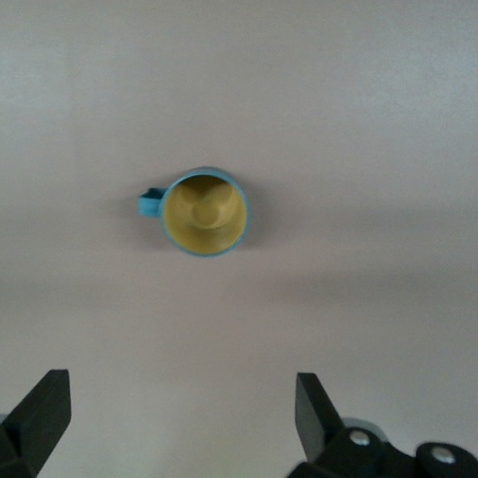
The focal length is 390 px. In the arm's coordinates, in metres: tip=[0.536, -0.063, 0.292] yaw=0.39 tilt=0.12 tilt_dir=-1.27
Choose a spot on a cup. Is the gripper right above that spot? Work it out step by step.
Cup: at (201, 211)
Where the gripper would land: (201, 241)
Offset right in the picture ≈ -0.001 m
Offset up in the picture ≈ 0.023 m
Picture right, in the arm's axes = (cos(yaw), sin(yaw)) = (cos(0.39), sin(0.39)) = (0.925, 0.380)
Picture up, in the arm's axes = (-sin(yaw), cos(yaw)) = (-0.380, 0.925)
Move = offset right × picture right + offset up × picture up = -0.001 × (0.925, 0.380) + 0.023 × (-0.380, 0.925) = (-0.010, 0.021) m
Target = tip + move = (0.536, -0.063) + (-0.010, 0.021) = (0.526, -0.042) m
Distance to move = √((-0.010)² + 0.021²) = 0.023 m
Lined up (within 0.02 m)? 0.023 ≥ 0.02, so no
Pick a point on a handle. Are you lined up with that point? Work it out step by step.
Handle: at (150, 199)
Where the gripper would land: (201, 241)
Offset right in the picture ≈ -0.047 m
Offset up in the picture ≈ 0.048 m
Picture right, in the arm's axes = (cos(yaw), sin(yaw)) = (cos(0.39), sin(0.39)) = (0.925, 0.380)
Picture up, in the arm's axes = (-sin(yaw), cos(yaw)) = (-0.380, 0.925)
Move = offset right × picture right + offset up × picture up = -0.047 × (0.925, 0.380) + 0.048 × (-0.380, 0.925) = (-0.062, 0.027) m
Target = tip + move = (0.536, -0.063) + (-0.062, 0.027) = (0.474, -0.036) m
Distance to move = √((-0.062)² + 0.027²) = 0.068 m
Lined up (within 0.02 m)? 0.068 ≥ 0.02, so no
